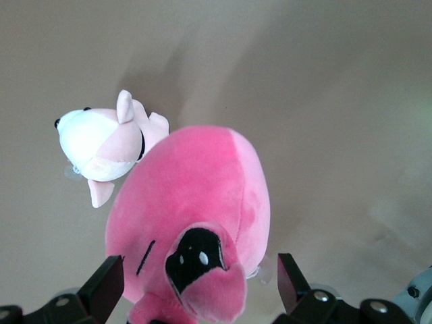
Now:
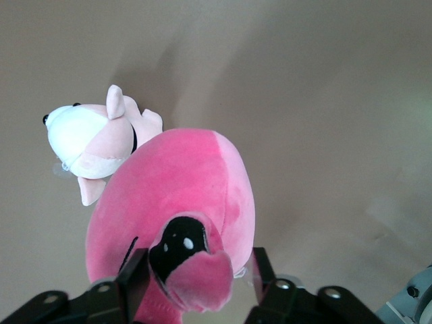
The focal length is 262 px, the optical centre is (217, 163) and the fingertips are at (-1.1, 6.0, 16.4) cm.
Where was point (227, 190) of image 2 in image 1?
[243, 195]
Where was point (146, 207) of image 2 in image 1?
[162, 212]
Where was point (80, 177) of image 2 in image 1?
[90, 179]
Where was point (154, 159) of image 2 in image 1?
[171, 162]
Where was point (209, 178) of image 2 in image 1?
[225, 184]
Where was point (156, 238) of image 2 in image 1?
[172, 246]
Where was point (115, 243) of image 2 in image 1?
[133, 244]
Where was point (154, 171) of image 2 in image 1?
[171, 174]
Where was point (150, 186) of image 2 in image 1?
[167, 191]
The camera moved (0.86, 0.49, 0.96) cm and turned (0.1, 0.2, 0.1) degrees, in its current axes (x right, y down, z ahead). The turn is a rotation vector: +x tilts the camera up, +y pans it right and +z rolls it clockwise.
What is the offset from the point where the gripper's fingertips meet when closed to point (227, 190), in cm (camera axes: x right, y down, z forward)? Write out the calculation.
Same point in image 1: (243, 195)
Lens distortion: small, but the parallax is too slight for a reliable depth
Depth by eye ~ 17.1 cm
Right of the camera = (x - centre x) * depth / focal length = (227 - 217) * 17.1 / 262 = 0.7 cm
Down from the camera = (y - centre y) * depth / focal length = (190 - 163) * 17.1 / 262 = 1.8 cm
Offset = (right, down, depth) - fingertips = (0.7, 1.8, 17.1) - (-1.1, 6.0, 16.4) = (1.8, -4.2, 0.7) cm
Between the fingers? no
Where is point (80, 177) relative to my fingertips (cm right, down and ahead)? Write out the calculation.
Same point in image 1: (90, 179)
Lens distortion: small
With the camera's turn undone = (90, 179) rotated by (-0.1, -0.2, -0.1) degrees = (89, 180)
Shift in x = 89 - 80 = 9 px, too small to triangulate
Depth by eye ~ 35.8 cm
Right of the camera ~ -18.9 cm
Down from the camera ~ 1.9 cm
Offset = (right, down, depth) - fingertips = (-18.9, 1.9, 35.8) - (-1.1, 6.0, 16.4) = (-17.8, -4.1, 19.4) cm
Between the fingers? no
